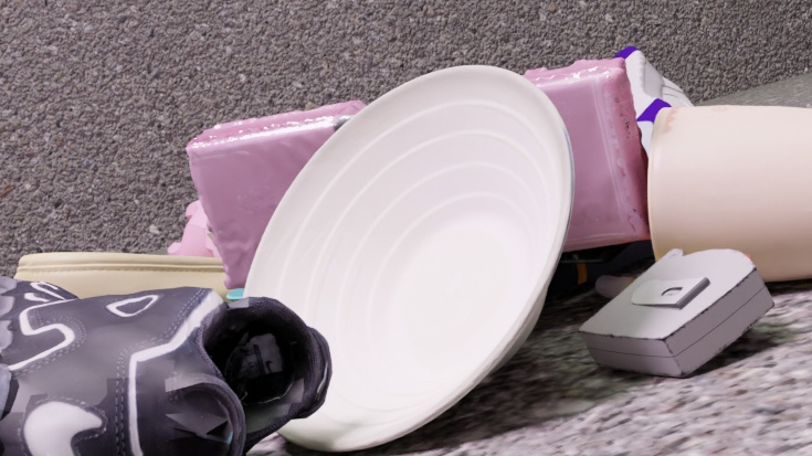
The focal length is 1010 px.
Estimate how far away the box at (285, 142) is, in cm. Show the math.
Opposite edges: (208, 224), (643, 148)
Real size ≈ 23.8 cm
Apparent size = sqrt((643 - 208)^2 + (224 - 148)^2) = 442 px
Depth = focal length * real size / apparent size = 1010 * 23.8 / 442 = 54.4 cm
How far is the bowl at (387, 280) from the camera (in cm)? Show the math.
Opposite edges: (409, 81), (406, 434)
Real size ≈ 15.1 cm
Apparent size = sqrt((409 - 406)^2 + (434 - 81)^2) = 353 px
Depth = focal length * real size / apparent size = 1010 * 15.1 / 353 = 43.2 cm
